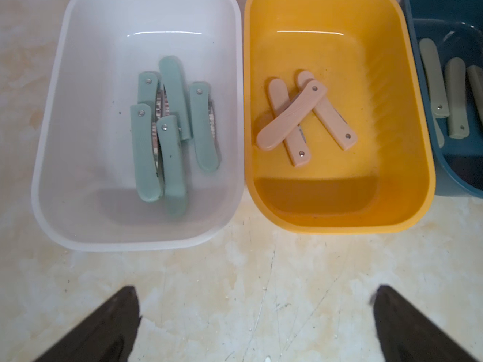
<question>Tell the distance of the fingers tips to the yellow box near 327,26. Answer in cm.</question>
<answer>31.0</answer>
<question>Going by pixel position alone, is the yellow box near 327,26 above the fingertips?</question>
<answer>yes</answer>
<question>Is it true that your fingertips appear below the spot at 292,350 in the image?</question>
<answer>no</answer>
